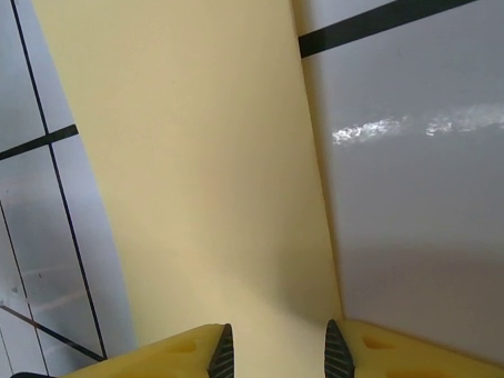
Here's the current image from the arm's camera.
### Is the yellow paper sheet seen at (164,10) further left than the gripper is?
Yes

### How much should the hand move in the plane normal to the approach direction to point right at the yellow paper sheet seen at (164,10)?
Left: 2.9 cm / up: 6.2 cm

